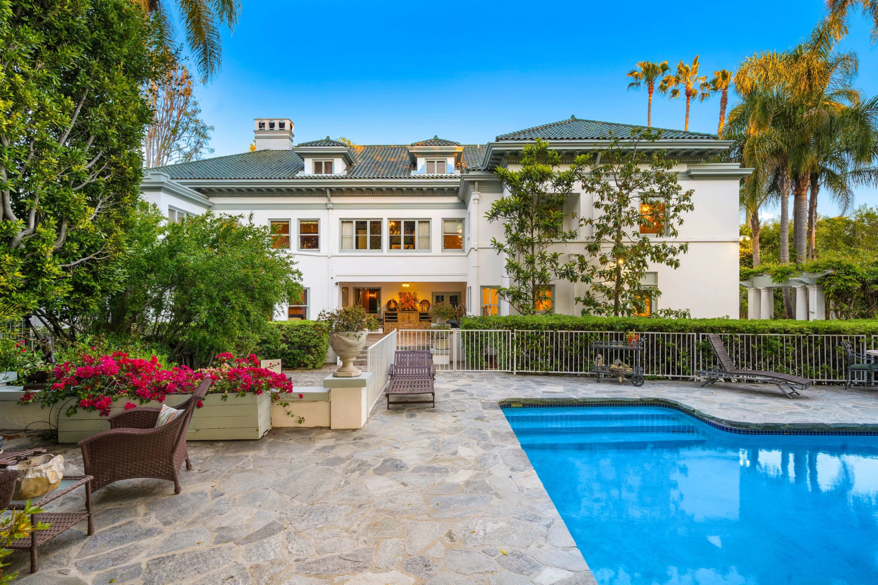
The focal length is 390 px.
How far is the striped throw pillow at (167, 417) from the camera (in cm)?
431.6
